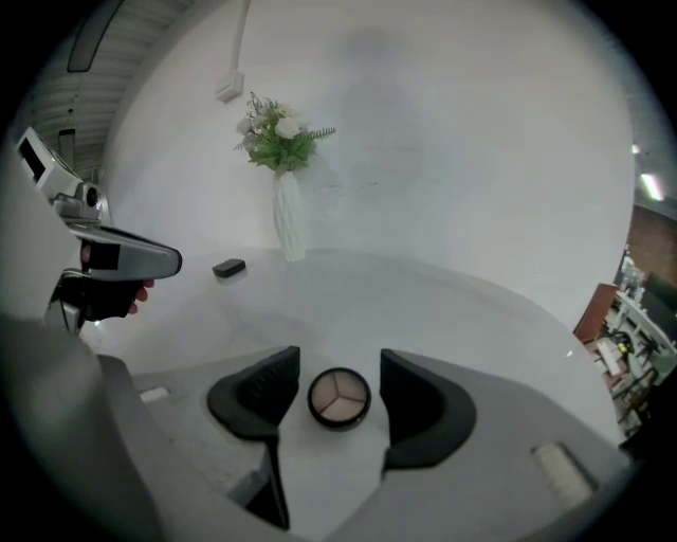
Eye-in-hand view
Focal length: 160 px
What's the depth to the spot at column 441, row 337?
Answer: 16.9 cm
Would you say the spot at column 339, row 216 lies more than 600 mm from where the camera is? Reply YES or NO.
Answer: NO
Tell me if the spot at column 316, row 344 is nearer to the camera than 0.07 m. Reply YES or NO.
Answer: NO
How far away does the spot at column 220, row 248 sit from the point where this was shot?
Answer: 56.2 cm
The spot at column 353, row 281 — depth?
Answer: 30.2 cm
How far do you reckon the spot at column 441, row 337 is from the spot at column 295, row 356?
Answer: 17.3 cm
